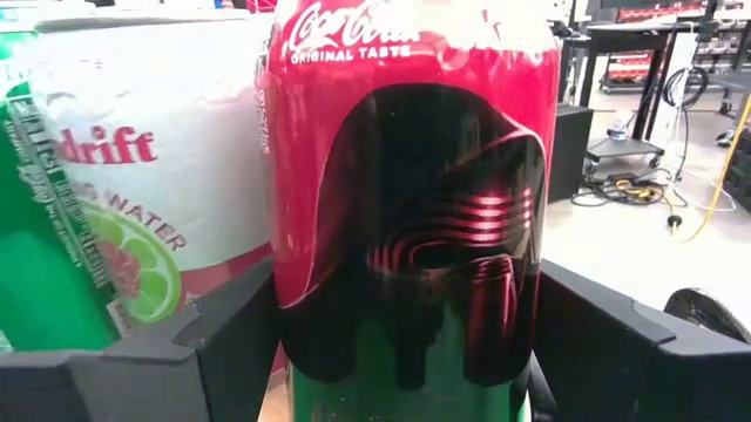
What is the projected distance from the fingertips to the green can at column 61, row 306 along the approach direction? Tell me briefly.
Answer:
Around 11 millimetres to go.
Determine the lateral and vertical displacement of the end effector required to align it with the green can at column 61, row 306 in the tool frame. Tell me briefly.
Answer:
Shift 115 millimetres to the left and 20 millimetres down.
